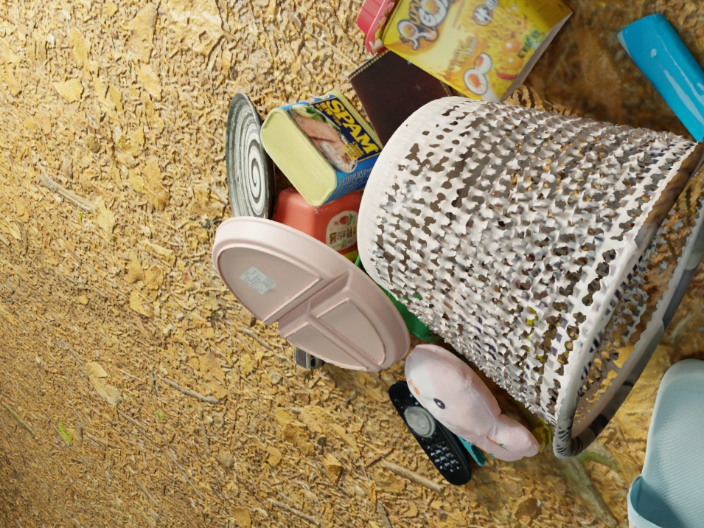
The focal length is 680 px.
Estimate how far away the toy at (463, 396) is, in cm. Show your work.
Opposite edges: (413, 348), (519, 460)
Physical span ≈ 15.6 cm
Span in the image = √((519 − 413)² + (460 − 348)²) = 154 px
Depth = focal length × physical span ÷ span in the image = 680 × 15.6 ÷ 154 = 68.9 cm
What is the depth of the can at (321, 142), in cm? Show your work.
Opposite edges: (289, 104), (359, 189)
Physical span ≈ 10.7 cm
Span in the image = √((359 − 289)² + (189 − 104)²) = 110 px
Depth = focal length × physical span ÷ span in the image = 680 × 10.7 ÷ 110 = 66.1 cm
